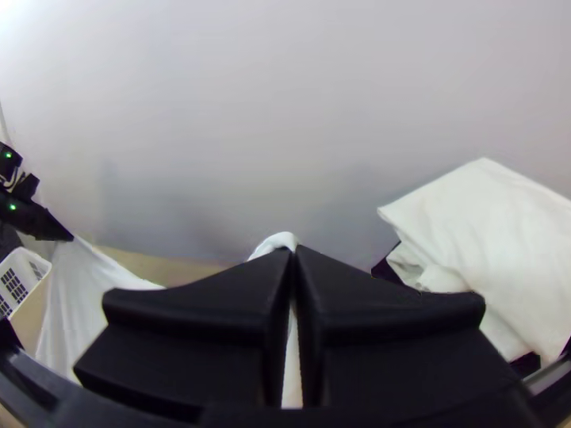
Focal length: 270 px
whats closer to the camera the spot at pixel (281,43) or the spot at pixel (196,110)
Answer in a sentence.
The spot at pixel (281,43) sits closer.
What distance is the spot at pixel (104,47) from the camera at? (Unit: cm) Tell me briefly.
Roughly 39.9 centimeters.
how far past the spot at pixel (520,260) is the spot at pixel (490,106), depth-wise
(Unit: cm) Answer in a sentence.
It's 15.7 centimeters farther away.
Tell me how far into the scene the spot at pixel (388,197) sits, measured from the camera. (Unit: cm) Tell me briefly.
Somewhere near 46.8 centimeters.
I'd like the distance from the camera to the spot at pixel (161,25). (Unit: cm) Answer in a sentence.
I'd say 36.3 centimeters.
